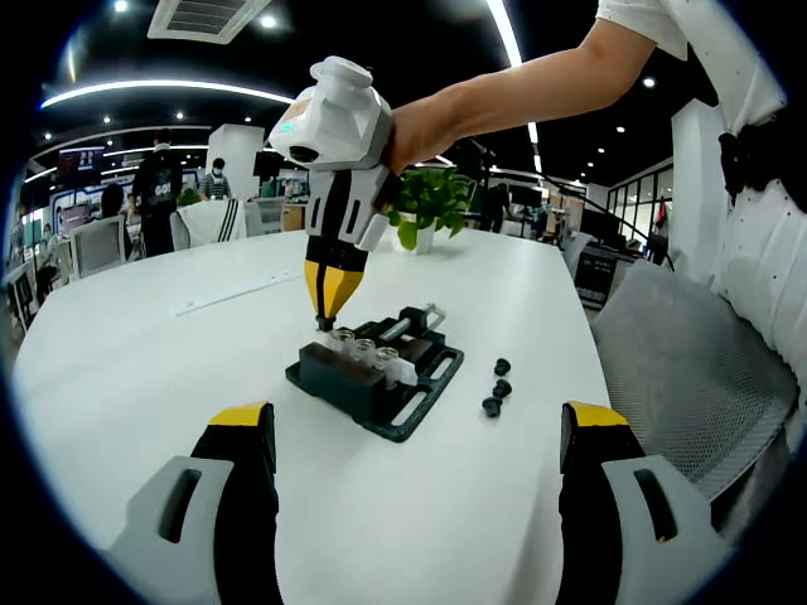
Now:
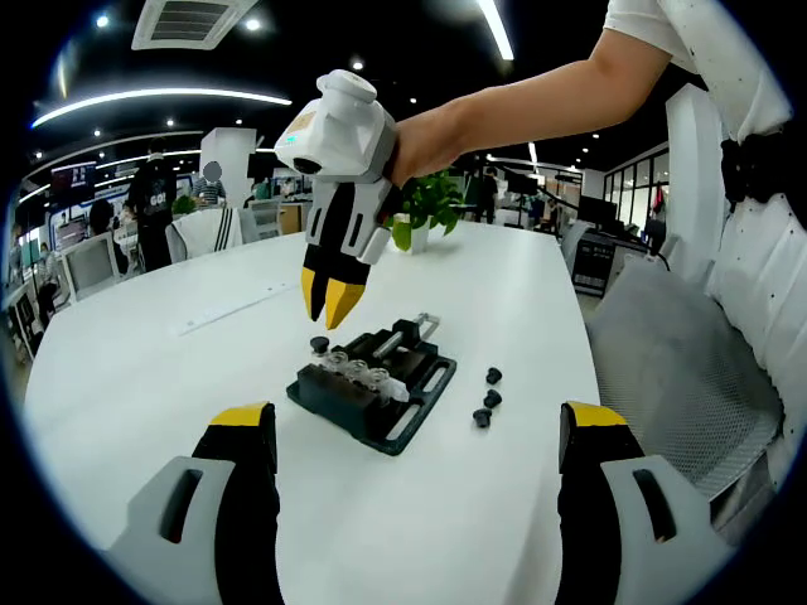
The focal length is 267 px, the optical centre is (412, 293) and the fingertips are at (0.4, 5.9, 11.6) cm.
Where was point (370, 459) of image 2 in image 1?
[373, 444]
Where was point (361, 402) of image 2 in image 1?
[367, 381]
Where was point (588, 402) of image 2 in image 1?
[589, 402]
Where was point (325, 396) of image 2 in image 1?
[328, 375]
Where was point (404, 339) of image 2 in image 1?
[411, 326]
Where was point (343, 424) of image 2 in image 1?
[346, 407]
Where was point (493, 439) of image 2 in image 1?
[501, 428]
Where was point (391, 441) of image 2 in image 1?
[396, 427]
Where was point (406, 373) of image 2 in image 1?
[414, 357]
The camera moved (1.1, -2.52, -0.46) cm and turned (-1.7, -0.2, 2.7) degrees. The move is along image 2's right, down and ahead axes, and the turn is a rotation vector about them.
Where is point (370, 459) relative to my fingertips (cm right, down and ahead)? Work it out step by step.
Match in image 1: (373, 444)
Lens distortion: too large to triangulate
Estimated depth: about 18.7 cm
Right of the camera: about -3.5 cm
Down from the camera: about 13.6 cm
Offset = (right, down, depth) - fingertips = (-3.5, 13.6, 18.7) - (0.4, 5.9, 11.6) = (-3.9, 7.7, 7.1) cm
Is that point where the fingertips would close? no
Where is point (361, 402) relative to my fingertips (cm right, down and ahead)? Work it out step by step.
Match in image 1: (367, 381)
Lens distortion: too large to triangulate
Estimated depth: about 19.5 cm
Right of the camera: about -4.1 cm
Down from the camera: about 8.6 cm
Offset = (right, down, depth) - fingertips = (-4.1, 8.6, 19.5) - (0.4, 5.9, 11.6) = (-4.5, 2.7, 7.9) cm
Is that point where the fingertips would close? no
